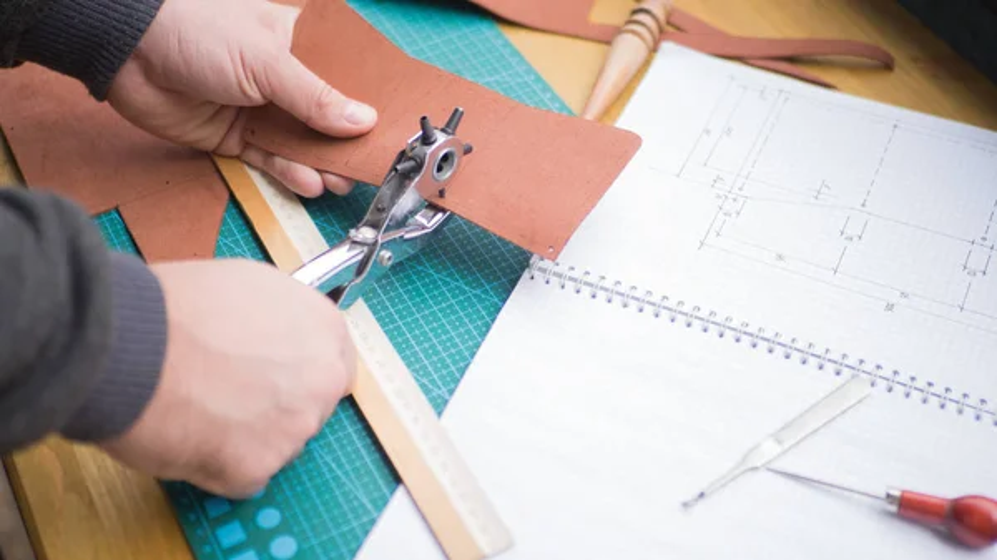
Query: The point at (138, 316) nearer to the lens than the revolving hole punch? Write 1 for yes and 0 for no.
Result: 1
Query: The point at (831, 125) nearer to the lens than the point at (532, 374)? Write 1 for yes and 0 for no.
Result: 0
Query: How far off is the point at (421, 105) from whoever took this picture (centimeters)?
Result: 74.2 centimetres
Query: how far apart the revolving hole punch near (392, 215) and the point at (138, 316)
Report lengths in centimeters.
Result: 15.5 centimetres
